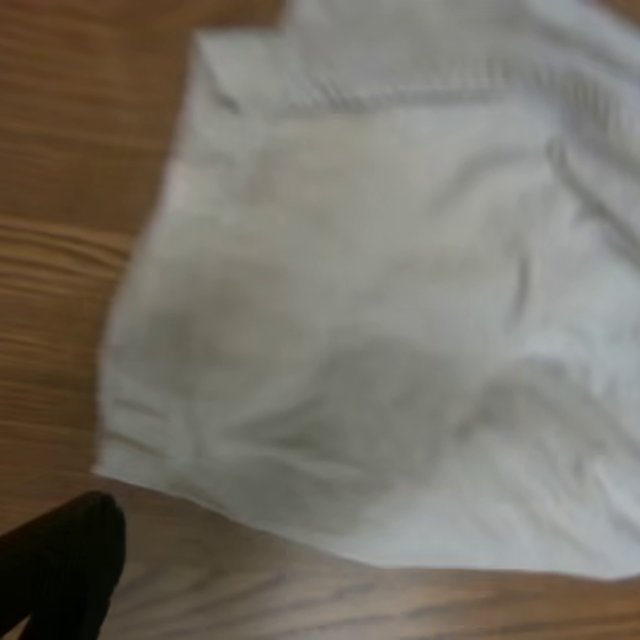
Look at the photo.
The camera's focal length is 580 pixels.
Left or right of the gripper: the shorts located at (x=544, y=320)?
right

Moving forward 40 cm along where it's aimed, does the hand stay short of the shorts located at (x=544, y=320)?
no

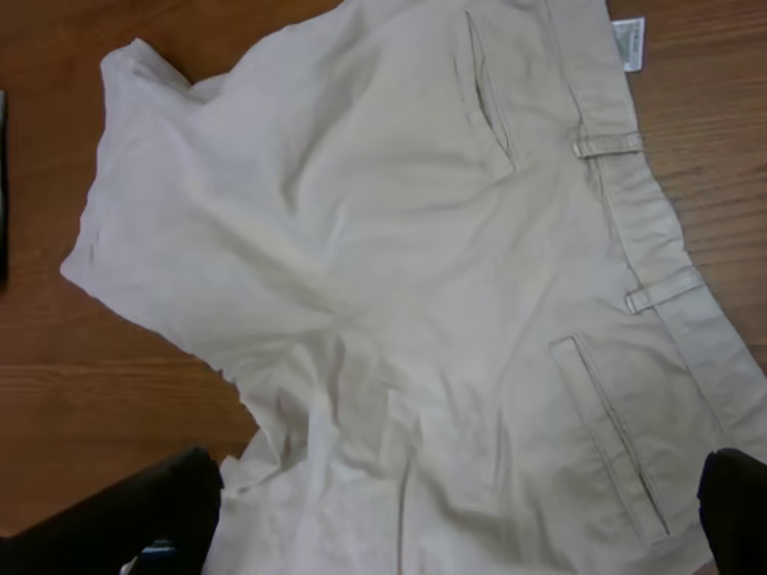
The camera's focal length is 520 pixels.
Left or right of the gripper: the shorts located at (x=430, y=273)?
left

Moving forward 20 cm along where it's aimed, does the hand stay short of the shorts located at (x=430, y=273)?
yes

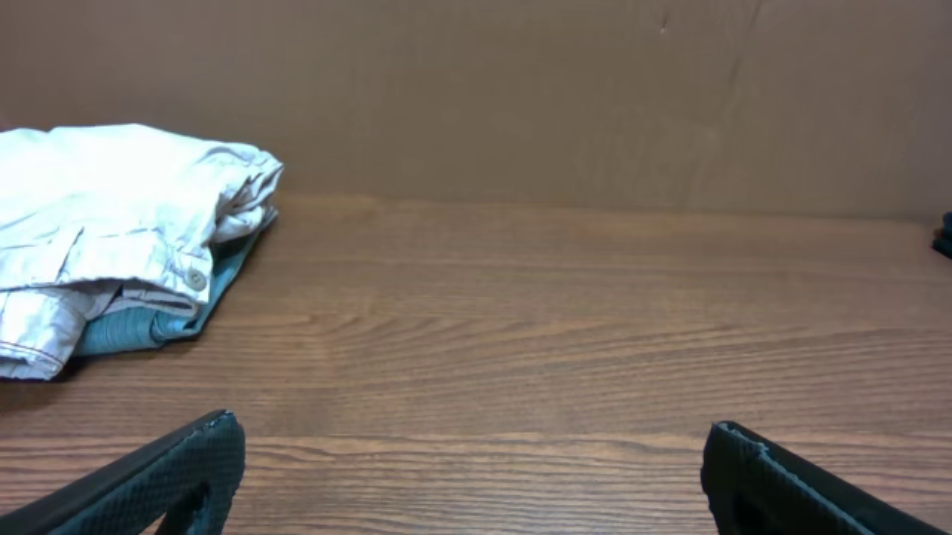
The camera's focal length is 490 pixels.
Left or right of the gripper: the beige shorts located at (x=103, y=223)?
left

Moving forward 36 cm along where it's aimed, does the hand stay short of the beige shorts located at (x=103, y=223)?
no

